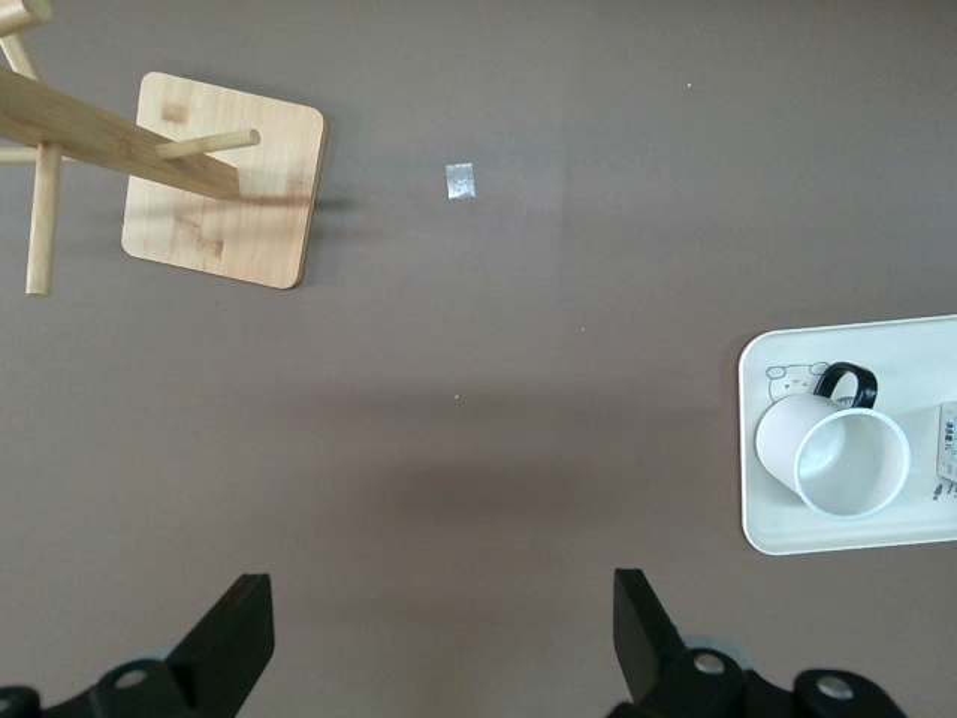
Relative to the cup at (842, 456), how far left/right, up/down and forward/back is the tray at (908, 352), using the camera's directions? Answer: Right 0.055 m, then up 0.099 m, then back 0.010 m
Is the width of the cup shorter than 0.04 m? Answer: No
